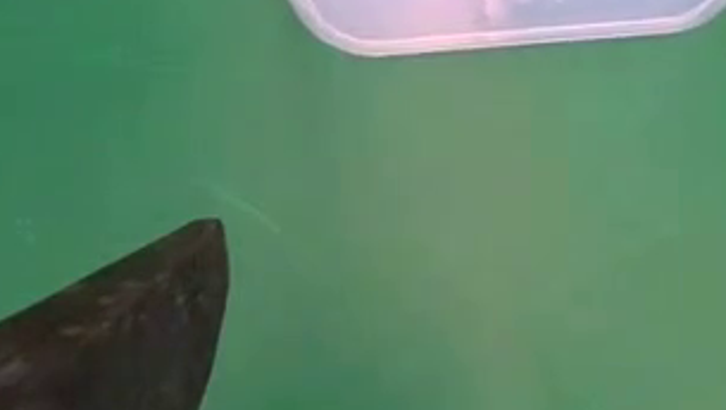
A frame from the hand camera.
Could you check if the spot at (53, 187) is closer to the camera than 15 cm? No
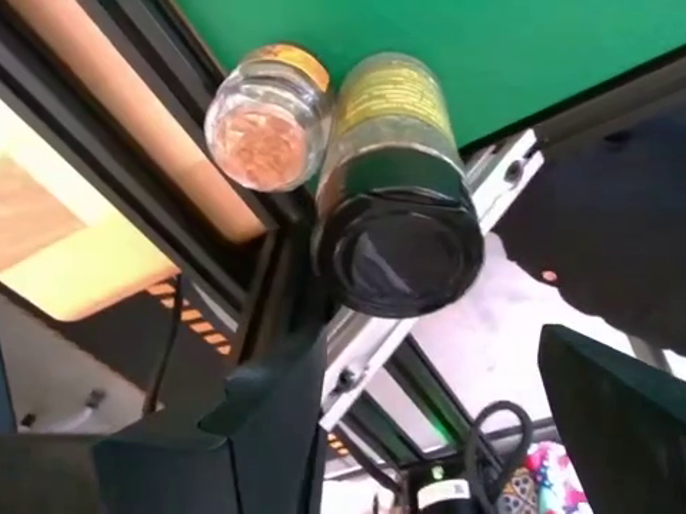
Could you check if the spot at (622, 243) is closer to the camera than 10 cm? No
